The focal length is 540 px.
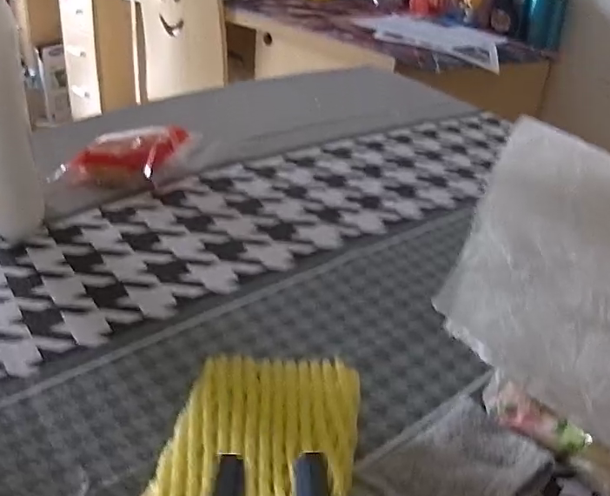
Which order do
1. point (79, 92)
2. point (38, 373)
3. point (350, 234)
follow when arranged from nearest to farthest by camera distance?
point (38, 373)
point (350, 234)
point (79, 92)

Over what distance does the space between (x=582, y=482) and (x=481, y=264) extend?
11.2cm

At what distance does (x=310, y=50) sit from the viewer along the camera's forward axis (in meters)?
0.869

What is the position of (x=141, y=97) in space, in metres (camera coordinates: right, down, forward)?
(-0.455, -0.438, 1.438)

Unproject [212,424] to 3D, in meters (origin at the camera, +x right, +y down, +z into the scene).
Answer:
(-0.033, 0.062, 0.182)

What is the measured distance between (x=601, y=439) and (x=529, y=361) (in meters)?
0.037

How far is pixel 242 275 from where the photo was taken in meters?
0.283

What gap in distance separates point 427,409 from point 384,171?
224mm

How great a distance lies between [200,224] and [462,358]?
0.560 ft

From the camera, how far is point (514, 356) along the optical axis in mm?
167

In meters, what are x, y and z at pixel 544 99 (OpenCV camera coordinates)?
(0.561, -0.364, 1.143)

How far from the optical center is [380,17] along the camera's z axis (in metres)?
0.993

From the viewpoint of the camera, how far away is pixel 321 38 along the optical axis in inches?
32.81

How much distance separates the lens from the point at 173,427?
19.9 centimetres

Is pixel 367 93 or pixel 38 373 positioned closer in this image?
pixel 38 373

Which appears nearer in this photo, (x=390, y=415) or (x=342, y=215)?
(x=390, y=415)

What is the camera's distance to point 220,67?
41.79 inches

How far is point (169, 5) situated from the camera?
1.094 meters

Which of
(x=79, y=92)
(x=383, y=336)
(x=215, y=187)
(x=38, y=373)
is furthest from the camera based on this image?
(x=79, y=92)

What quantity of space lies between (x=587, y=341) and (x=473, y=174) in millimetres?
292

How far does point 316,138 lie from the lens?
1.451 feet

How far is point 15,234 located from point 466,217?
0.961 feet

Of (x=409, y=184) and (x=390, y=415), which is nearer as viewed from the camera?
(x=390, y=415)
